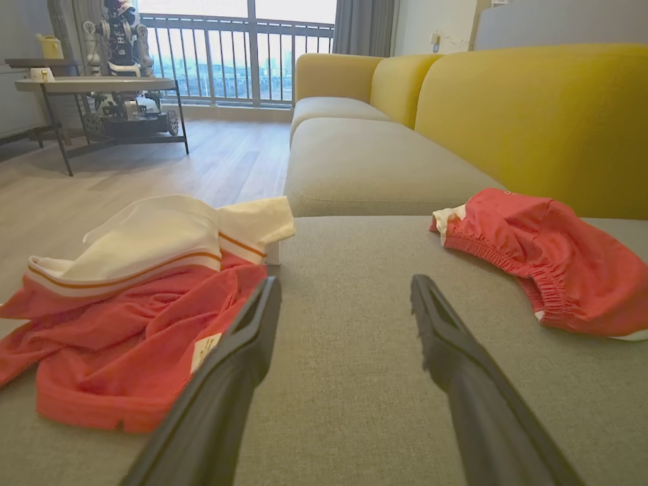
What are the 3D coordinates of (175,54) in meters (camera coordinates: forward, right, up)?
(3.654, -1.579, 2.022)

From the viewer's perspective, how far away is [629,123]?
2.017 ft

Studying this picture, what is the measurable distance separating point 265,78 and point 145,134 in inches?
66.31

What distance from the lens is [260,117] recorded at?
148.04 inches

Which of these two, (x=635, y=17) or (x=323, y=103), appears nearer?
(x=635, y=17)

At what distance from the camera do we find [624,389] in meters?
0.232

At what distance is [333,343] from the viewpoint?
0.891 ft

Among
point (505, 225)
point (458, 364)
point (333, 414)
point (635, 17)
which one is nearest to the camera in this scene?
point (458, 364)

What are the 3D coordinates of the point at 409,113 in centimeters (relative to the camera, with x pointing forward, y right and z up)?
(175.5, 45.8, 69.2)

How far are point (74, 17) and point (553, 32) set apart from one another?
355.7cm

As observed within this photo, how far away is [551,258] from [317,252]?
0.251m

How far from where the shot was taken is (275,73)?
3.753 meters

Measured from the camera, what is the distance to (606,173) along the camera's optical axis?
2.170 feet

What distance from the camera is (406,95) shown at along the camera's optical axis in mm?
1776

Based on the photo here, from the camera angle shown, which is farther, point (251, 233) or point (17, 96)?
point (17, 96)

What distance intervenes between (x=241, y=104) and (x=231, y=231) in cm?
396.7

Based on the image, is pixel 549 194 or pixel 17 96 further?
pixel 17 96

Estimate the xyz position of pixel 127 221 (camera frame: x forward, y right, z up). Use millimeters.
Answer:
(288, -166, 18)

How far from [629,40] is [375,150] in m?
0.752

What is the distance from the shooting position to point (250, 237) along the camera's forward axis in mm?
336

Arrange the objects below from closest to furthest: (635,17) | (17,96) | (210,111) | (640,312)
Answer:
(640,312), (635,17), (17,96), (210,111)

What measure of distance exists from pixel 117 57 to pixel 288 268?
2.902 metres

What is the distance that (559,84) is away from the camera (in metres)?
0.711
